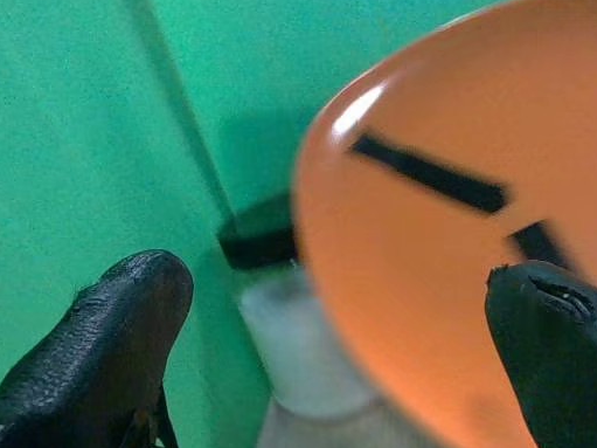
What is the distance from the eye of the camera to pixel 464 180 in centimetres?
24.3

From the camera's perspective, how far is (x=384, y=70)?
0.893ft

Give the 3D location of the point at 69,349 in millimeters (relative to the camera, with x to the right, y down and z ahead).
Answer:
(-32, 17, 66)

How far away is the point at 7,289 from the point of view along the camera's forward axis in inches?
8.74

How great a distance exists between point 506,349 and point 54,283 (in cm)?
22.7

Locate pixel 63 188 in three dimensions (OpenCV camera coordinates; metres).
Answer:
(-0.136, -0.020, 0.276)

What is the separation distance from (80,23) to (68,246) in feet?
0.574

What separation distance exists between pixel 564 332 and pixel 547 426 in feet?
0.056

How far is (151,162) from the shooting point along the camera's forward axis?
368 mm

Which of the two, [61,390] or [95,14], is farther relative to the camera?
[95,14]

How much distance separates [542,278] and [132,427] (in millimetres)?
74

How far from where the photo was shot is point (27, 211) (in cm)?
24.8

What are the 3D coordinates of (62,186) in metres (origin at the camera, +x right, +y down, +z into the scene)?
(-0.137, -0.022, 0.276)

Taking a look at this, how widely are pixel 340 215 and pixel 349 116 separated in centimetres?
6.1

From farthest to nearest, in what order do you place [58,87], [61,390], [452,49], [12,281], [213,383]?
1. [213,383]
2. [58,87]
3. [452,49]
4. [12,281]
5. [61,390]

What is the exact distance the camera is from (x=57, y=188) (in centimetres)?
27.2

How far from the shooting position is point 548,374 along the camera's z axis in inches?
3.16

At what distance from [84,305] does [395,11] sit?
368 mm

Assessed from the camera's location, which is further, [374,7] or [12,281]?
[374,7]

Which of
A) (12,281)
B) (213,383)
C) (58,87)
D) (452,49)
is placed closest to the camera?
(12,281)

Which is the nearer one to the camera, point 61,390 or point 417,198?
point 61,390

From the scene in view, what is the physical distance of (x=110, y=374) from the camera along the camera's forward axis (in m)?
0.068

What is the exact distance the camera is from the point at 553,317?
7.9 centimetres
